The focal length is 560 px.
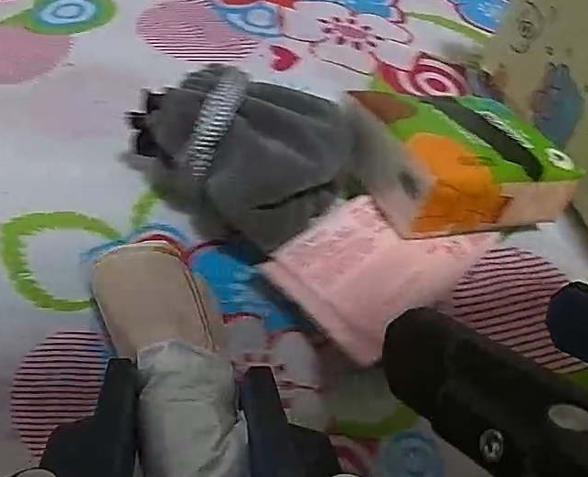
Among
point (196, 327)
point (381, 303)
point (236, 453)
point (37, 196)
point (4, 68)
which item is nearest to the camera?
point (236, 453)

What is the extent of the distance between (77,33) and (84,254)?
133 millimetres

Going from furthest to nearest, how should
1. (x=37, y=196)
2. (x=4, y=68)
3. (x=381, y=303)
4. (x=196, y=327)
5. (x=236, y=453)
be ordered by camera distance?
(x=4, y=68) → (x=37, y=196) → (x=381, y=303) → (x=196, y=327) → (x=236, y=453)

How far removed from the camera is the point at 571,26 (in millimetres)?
179

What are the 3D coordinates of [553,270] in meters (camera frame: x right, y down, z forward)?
(0.092, 0.011, 0.184)

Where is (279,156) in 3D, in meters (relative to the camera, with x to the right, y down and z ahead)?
(-0.004, -0.021, 0.147)

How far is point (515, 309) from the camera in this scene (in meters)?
0.170

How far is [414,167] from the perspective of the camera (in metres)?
0.151

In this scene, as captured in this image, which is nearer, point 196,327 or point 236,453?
point 236,453

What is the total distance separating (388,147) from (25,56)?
0.162m

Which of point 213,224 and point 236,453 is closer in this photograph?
point 236,453

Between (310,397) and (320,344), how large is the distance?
0.053 feet

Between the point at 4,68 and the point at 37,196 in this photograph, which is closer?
the point at 37,196

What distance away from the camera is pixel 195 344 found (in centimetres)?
11.8

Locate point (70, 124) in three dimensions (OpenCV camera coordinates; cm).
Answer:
(-8.0, -4.2, 19.0)

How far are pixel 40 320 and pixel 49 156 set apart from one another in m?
0.067

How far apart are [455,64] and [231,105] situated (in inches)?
6.28

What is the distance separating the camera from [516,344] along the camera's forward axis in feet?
0.527

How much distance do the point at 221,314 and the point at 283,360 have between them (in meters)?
0.020

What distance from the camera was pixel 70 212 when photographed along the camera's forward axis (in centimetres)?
16.3

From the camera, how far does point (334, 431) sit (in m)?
0.133

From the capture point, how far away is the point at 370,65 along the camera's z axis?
250 mm

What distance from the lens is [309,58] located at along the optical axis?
0.244 m
